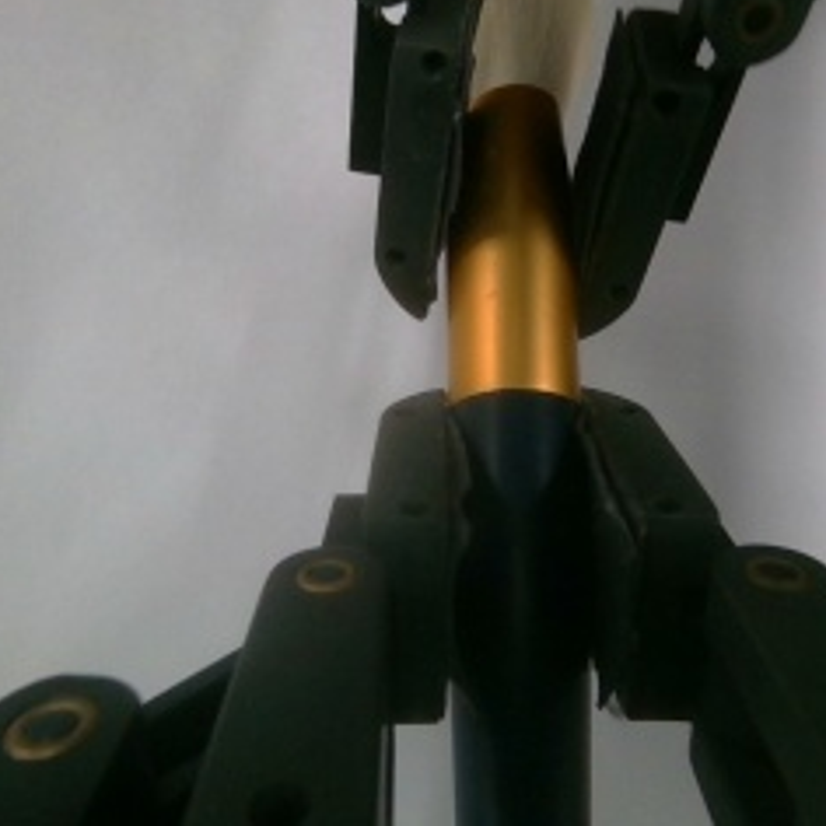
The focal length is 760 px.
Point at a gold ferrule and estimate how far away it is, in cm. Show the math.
Position in the image: (509, 250)
Edges: (453, 241), (565, 241)
Size in pixels = 565 - 453 = 112 px
True size ~ 1.3 cm
Distance = focal length * true size / size in pixels = 760 * 1.3 / 112 = 8.8 cm
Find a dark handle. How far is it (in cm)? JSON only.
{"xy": [519, 512], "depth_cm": 8.0}
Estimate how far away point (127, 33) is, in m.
0.17
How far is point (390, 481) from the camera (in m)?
0.08
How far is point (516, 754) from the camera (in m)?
0.08
